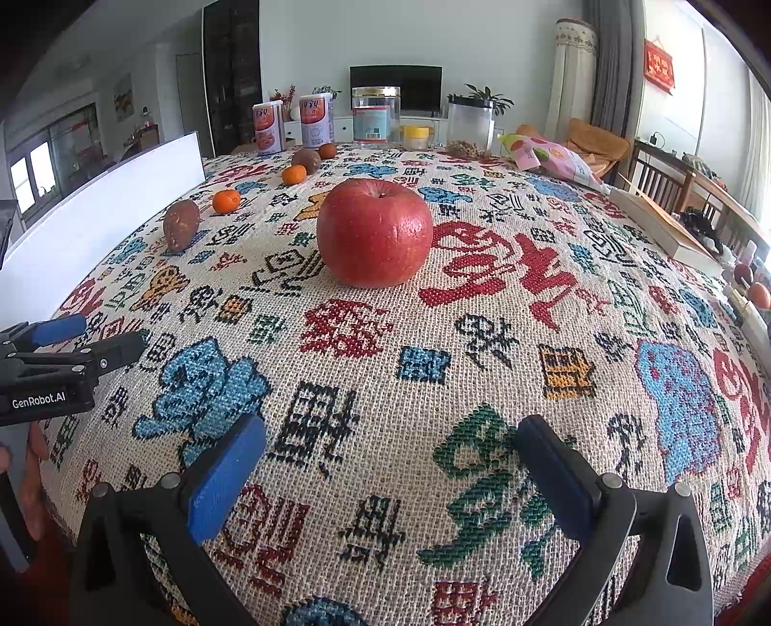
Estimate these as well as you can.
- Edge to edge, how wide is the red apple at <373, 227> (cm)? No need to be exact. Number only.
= 6
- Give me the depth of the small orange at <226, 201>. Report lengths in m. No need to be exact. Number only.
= 0.26
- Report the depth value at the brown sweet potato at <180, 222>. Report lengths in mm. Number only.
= 203
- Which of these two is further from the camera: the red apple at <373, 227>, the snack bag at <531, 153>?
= snack bag
